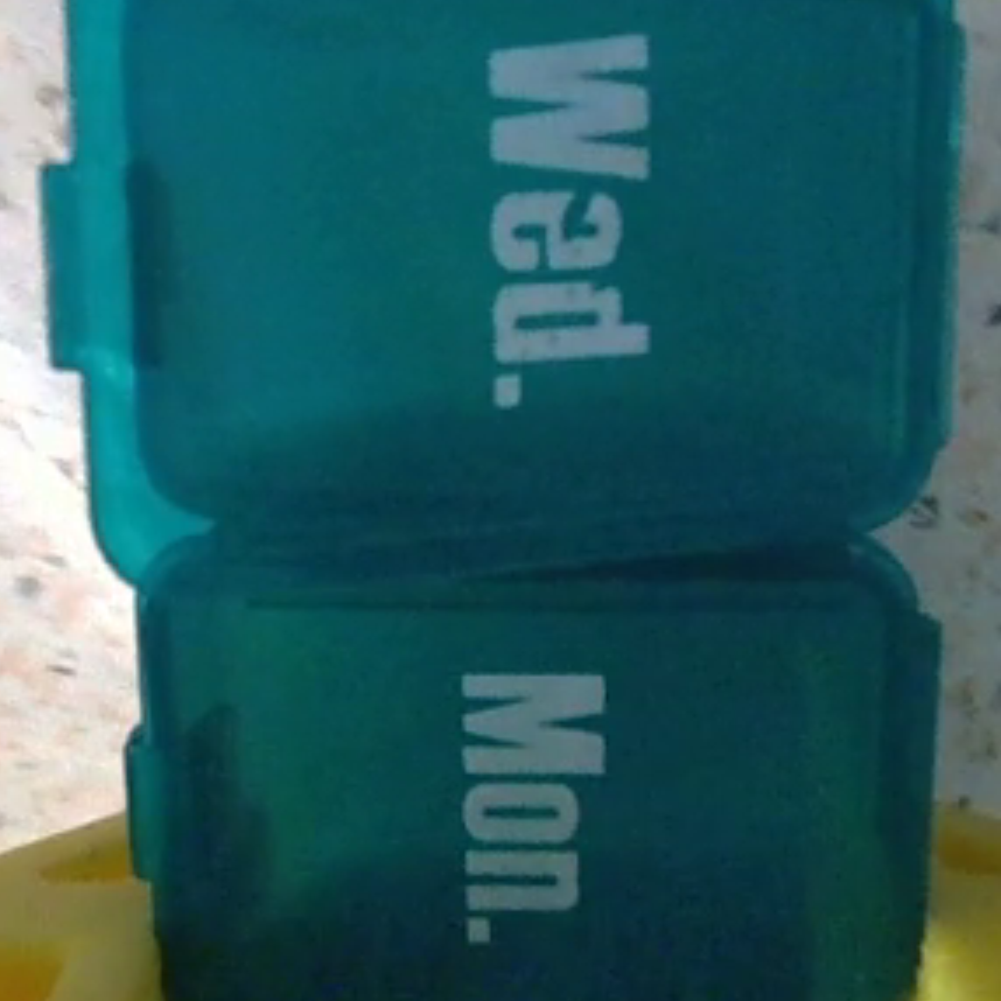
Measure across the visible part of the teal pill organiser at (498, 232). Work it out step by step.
Physical size ≈ 4.1 cm
Edges: (90, 450), (923, 478)
Size in the image = √((923 − 90)² + (478 − 450)²) = 833 px
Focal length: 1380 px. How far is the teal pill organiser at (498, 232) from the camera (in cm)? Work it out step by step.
Distance from the camera = focal length × physical size / size in the image = 1380 × 4.1 / 833 = 6.8 cm
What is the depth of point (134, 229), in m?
0.066
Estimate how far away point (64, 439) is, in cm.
11.2
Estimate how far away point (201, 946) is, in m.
0.070
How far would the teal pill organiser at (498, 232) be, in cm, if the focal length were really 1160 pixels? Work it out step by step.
Distance from the camera = focal length × physical size / size in the image = 1160 × 4.1 / 833 = 5.7 cm
